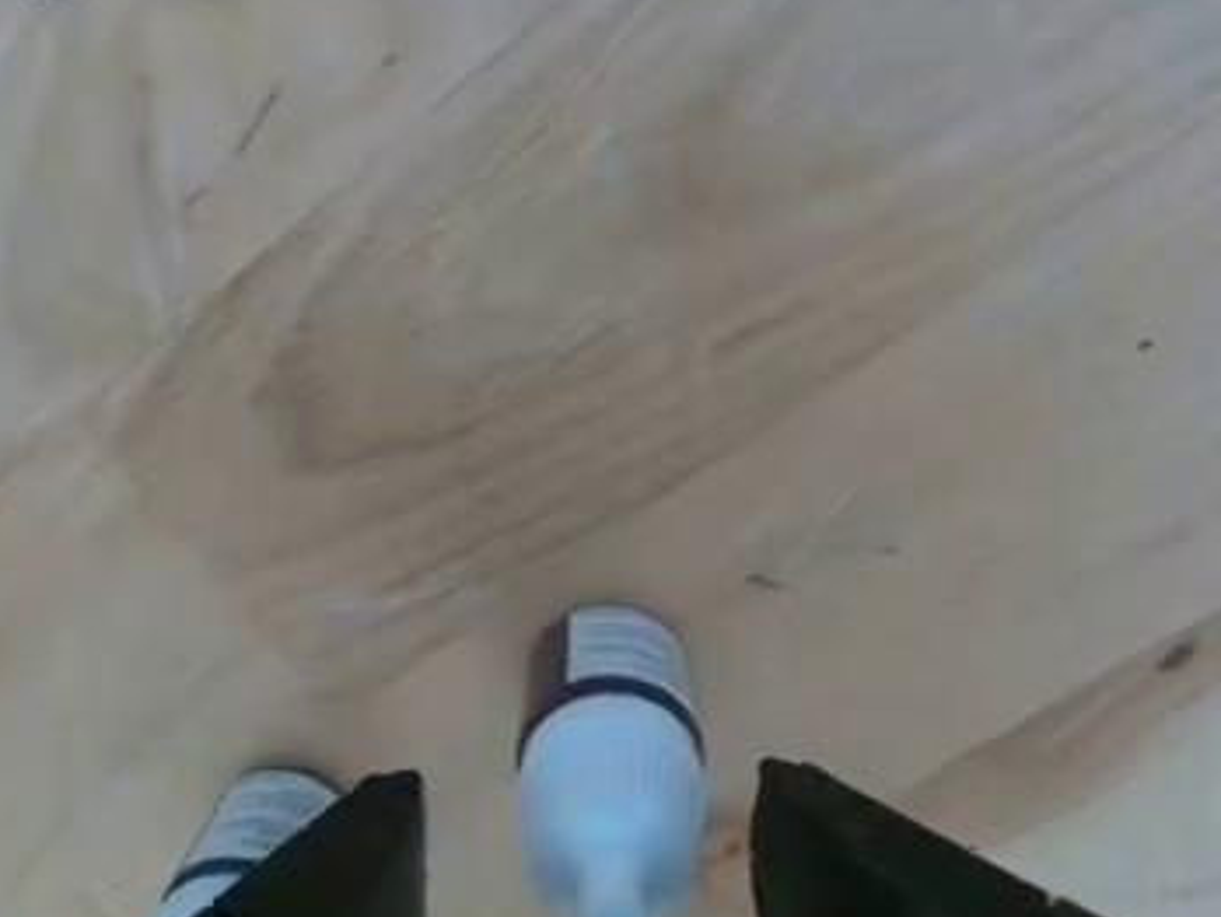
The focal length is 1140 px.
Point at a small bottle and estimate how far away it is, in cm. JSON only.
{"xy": [610, 740], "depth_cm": 10.2}
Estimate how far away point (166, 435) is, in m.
0.128
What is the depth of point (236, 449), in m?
0.128
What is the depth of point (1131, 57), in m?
0.106
